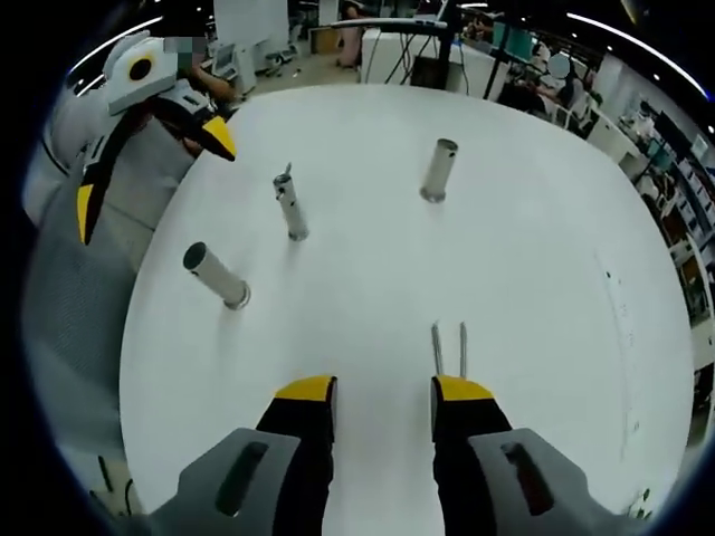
In camera coordinates, the spot at pixel (390, 280) has a depth of eighteen centimetres.
The camera's distance to the loose cotter pins near (464, 351) comes out to sixteen centimetres.
In camera coordinates, the spot at pixel (448, 102) has a depth of thirty-seven centimetres.
